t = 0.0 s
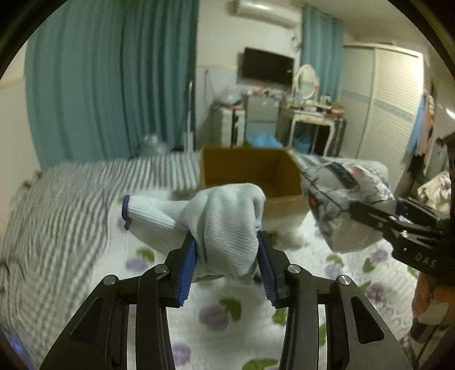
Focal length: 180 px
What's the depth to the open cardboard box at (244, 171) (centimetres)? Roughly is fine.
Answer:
approx. 46cm
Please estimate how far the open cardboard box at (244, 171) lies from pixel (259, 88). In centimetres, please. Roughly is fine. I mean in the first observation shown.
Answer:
approx. 201cm
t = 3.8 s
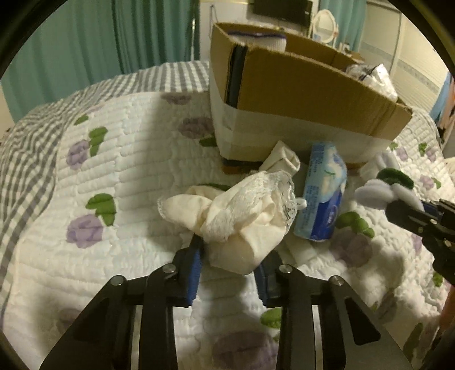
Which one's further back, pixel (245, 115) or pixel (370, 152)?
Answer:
pixel (370, 152)
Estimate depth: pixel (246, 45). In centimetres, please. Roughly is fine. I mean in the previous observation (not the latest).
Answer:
approx. 160cm
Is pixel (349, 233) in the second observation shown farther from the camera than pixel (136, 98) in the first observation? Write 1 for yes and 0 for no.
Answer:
0
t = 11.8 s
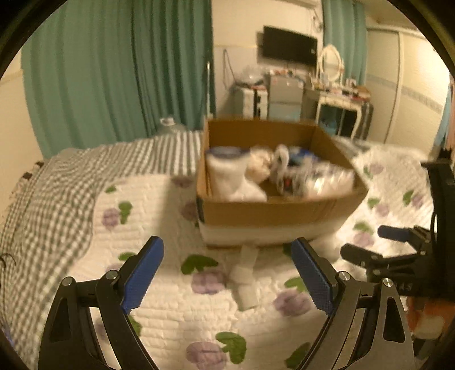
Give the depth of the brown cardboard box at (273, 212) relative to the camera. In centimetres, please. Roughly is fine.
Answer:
approx. 17cm
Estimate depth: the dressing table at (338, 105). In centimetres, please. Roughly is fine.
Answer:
approx. 158cm
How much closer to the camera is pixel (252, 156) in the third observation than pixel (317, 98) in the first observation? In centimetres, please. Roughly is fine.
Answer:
180cm
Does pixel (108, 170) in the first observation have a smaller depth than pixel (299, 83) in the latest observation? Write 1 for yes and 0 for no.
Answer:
1
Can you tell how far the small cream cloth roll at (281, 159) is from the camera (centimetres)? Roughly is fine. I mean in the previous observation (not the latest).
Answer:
approx. 11cm
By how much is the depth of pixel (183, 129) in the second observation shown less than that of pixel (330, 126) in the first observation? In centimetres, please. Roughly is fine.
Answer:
183cm
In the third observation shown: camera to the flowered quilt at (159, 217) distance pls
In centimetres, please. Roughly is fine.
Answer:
approx. 27cm
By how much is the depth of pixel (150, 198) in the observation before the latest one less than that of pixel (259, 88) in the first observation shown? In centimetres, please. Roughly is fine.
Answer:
182cm
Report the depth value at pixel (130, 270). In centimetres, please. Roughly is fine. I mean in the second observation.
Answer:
approx. 11cm
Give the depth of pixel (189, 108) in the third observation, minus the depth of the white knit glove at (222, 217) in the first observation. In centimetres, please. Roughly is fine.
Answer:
184cm
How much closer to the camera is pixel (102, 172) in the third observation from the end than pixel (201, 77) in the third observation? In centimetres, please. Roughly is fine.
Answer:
122cm
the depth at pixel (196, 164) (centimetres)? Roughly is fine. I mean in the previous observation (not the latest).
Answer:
approx. 16cm
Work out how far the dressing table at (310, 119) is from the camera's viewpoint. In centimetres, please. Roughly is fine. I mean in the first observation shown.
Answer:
approx. 192cm
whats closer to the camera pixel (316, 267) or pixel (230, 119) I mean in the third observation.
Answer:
pixel (316, 267)
